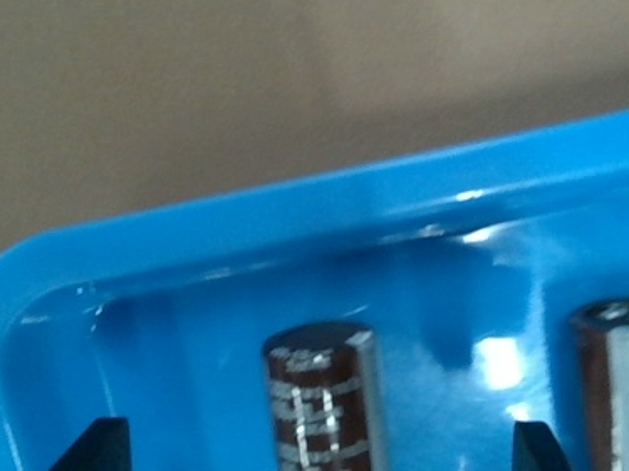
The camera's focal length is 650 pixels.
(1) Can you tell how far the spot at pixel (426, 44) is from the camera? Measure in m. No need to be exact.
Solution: 0.17
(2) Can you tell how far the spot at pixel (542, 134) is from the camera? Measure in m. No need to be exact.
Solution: 0.14
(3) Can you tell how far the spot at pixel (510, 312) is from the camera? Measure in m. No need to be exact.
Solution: 0.18
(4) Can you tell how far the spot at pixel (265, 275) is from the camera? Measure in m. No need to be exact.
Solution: 0.18
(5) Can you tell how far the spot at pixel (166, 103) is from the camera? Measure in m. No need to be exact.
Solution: 0.18
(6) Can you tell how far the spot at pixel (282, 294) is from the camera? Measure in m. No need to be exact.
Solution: 0.18
